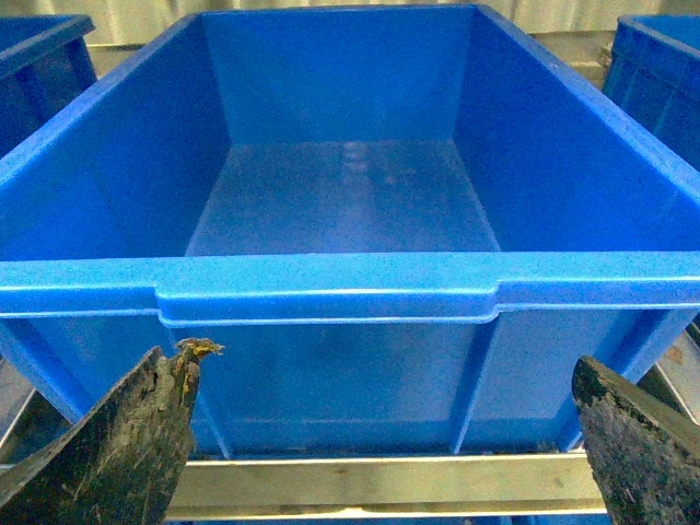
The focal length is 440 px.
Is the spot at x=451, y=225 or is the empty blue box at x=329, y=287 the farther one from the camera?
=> spot at x=451, y=225
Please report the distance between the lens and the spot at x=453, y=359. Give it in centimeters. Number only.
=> 19.3
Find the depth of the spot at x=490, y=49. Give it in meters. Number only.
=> 0.451
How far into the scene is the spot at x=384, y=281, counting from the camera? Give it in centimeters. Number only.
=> 14.8
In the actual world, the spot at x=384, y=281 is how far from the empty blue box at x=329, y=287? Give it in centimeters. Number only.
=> 1.9
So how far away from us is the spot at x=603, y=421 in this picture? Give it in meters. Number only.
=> 0.086
